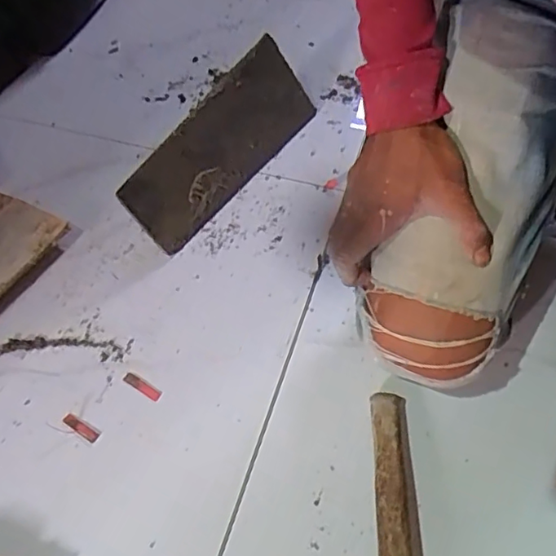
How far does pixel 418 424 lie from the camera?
0.517 m

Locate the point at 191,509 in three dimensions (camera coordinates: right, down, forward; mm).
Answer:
(-73, 197, 478)

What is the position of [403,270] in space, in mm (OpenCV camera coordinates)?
(102, -6, 459)

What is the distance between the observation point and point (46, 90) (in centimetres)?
79.7

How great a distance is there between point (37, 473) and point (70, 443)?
35 millimetres

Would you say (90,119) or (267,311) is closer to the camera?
(267,311)

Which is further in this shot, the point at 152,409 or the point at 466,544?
the point at 152,409

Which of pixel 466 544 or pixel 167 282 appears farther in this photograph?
pixel 167 282

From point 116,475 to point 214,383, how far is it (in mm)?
119

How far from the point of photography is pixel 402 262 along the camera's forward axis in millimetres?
461

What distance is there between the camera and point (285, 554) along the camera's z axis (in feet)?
1.499

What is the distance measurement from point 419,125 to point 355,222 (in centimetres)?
9.1

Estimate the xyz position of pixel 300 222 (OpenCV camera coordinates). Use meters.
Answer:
(0.026, -0.064, 0.653)

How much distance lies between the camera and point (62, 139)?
73.9 cm

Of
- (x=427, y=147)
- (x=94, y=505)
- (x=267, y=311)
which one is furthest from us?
(x=267, y=311)

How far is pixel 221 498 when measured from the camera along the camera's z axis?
0.482m

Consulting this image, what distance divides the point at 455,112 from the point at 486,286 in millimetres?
140

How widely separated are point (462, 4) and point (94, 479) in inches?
20.51

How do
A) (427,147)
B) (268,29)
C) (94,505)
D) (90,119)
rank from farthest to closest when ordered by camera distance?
(268,29) > (90,119) > (94,505) > (427,147)

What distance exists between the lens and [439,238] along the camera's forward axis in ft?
1.475

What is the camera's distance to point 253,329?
0.572 meters

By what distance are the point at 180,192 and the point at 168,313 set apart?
0.139 metres

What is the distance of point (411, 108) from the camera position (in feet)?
1.428
